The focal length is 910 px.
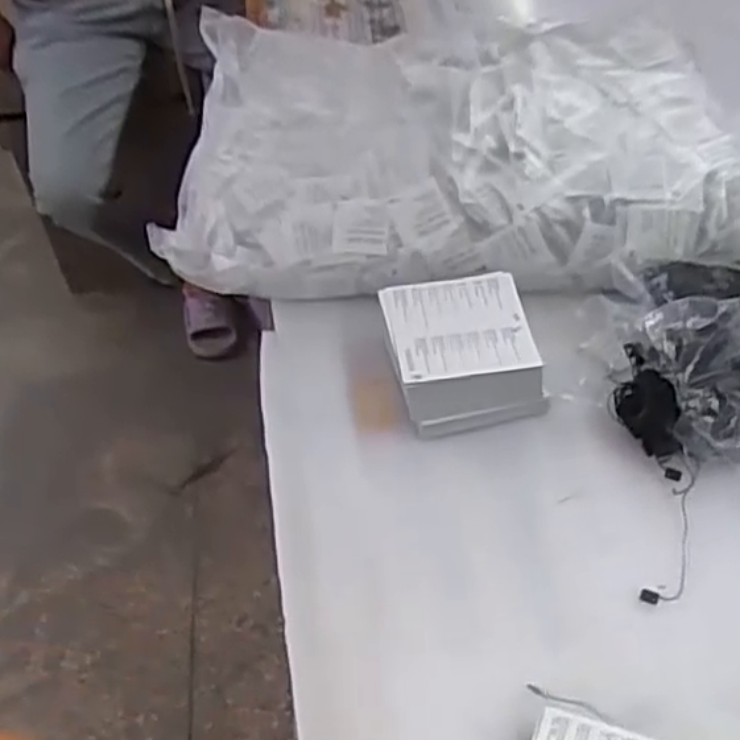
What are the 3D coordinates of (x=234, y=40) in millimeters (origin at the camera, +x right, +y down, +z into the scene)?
(-118, -291, 861)

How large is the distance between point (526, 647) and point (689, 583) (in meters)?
0.103

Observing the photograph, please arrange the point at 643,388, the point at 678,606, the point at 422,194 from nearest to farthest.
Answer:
the point at 678,606
the point at 643,388
the point at 422,194

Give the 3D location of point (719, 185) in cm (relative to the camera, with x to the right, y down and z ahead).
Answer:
(25.2, -13.3, 65.0)

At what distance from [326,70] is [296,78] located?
1.33 inches

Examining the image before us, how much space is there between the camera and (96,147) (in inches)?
59.70

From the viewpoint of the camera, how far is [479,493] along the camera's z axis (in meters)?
0.563

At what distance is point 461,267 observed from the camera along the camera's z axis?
66.5 cm

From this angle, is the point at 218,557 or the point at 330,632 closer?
the point at 330,632

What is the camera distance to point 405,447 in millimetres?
605

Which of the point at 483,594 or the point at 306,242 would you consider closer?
the point at 483,594

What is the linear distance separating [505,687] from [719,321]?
0.859 feet

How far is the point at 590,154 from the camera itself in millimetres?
673

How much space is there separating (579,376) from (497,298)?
7.7cm

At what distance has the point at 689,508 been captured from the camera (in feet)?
1.762

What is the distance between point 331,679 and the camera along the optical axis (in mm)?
502

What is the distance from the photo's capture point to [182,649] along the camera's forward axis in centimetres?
139.7

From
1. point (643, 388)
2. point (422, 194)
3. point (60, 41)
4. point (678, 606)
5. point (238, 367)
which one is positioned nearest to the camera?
point (678, 606)

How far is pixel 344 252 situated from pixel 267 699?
34.45 inches

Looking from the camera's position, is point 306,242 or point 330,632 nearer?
point 330,632

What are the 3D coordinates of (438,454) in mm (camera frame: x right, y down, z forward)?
(45, 55, 594)

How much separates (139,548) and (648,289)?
4.017 feet

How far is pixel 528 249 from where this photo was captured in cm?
66.0
